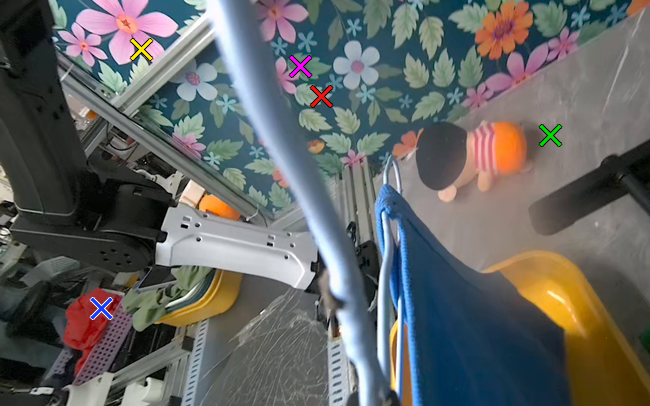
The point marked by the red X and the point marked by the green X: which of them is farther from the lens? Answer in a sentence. Between the point marked by the red X and the point marked by the green X, the more distant from the lens is the point marked by the red X.
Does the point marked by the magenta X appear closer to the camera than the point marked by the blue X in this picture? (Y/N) Y
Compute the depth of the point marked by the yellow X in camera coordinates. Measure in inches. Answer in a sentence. The distance from the camera to the point marked by the yellow X comes out to 25.6 in.
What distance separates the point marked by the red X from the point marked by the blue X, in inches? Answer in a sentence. Taking depth into account, the point marked by the red X and the point marked by the blue X are 49.5 in apart.
